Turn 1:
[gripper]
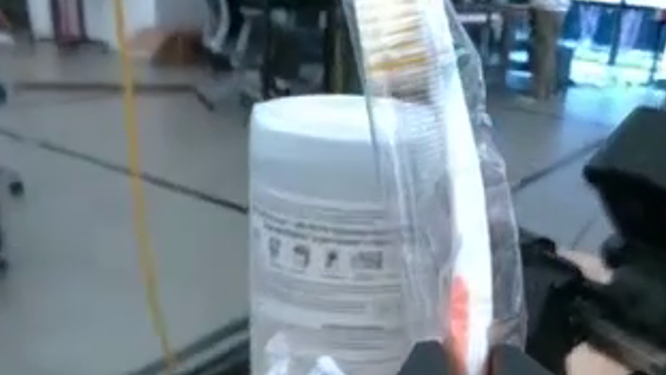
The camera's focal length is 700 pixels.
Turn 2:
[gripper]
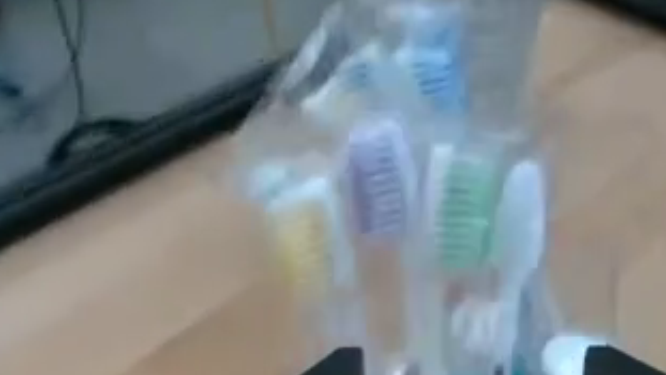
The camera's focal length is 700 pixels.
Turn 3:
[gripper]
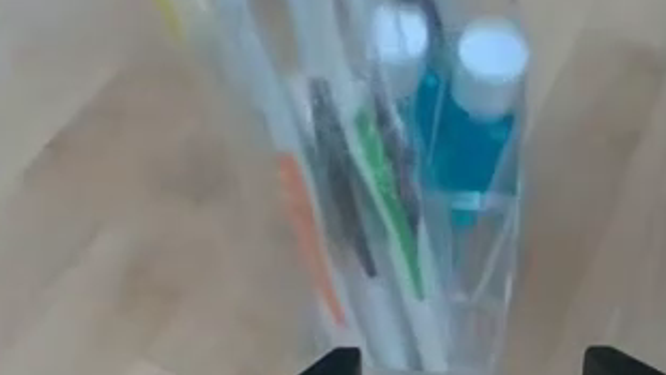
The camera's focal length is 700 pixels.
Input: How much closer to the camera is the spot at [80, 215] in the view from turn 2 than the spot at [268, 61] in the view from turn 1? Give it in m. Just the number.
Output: 4.66
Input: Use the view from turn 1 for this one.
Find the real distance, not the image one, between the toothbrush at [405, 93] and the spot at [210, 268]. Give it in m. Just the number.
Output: 2.67
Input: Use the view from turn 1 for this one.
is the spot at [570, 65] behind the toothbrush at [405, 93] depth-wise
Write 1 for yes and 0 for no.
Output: 1
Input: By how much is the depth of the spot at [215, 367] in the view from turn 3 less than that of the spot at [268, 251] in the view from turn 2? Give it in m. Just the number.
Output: 0.11
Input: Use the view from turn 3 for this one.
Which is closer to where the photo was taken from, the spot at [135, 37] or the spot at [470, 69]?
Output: spot at [470, 69]
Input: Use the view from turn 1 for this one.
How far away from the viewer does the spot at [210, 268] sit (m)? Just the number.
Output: 2.73
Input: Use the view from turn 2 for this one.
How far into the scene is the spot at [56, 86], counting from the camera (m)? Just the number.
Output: 2.07
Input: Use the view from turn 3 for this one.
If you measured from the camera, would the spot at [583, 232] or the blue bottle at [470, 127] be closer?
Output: blue bottle at [470, 127]
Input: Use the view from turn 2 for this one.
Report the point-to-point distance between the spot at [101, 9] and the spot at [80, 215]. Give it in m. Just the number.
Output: 2.16
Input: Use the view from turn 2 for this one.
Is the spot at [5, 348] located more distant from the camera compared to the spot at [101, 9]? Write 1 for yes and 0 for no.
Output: 0
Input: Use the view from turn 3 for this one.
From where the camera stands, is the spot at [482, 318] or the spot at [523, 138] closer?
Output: spot at [482, 318]
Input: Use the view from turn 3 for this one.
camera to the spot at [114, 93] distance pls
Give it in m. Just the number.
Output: 0.34
